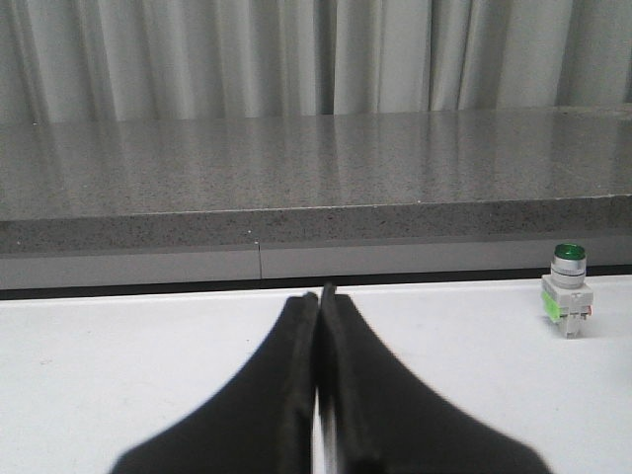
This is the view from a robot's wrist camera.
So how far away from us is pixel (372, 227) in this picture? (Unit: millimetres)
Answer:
roughly 521 millimetres
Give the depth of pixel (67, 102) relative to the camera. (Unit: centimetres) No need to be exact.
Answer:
roughly 109 centimetres
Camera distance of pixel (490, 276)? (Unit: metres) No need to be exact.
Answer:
roughly 0.55 metres
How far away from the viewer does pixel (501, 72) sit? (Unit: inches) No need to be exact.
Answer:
roughly 44 inches
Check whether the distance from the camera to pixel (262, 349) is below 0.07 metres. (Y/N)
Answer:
N
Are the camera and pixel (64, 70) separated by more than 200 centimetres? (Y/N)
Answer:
N
